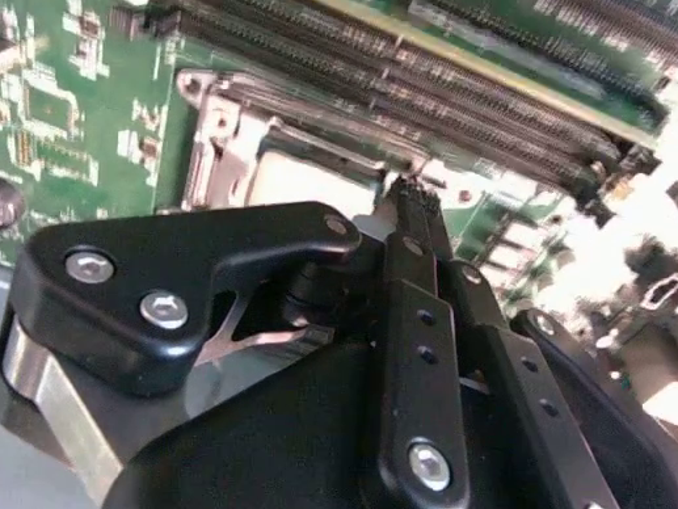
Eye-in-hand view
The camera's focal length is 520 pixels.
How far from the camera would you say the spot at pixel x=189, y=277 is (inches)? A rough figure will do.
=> 3 inches.
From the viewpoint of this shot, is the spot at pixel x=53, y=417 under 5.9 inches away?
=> Yes.
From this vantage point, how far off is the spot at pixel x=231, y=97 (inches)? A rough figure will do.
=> 6 inches.
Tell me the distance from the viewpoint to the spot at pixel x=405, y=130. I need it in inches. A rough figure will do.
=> 6 inches.
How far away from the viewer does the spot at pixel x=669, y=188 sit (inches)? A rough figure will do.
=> 6 inches.
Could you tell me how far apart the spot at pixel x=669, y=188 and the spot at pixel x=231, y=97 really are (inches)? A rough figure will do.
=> 6 inches.
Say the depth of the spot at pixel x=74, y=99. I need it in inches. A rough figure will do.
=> 7 inches.
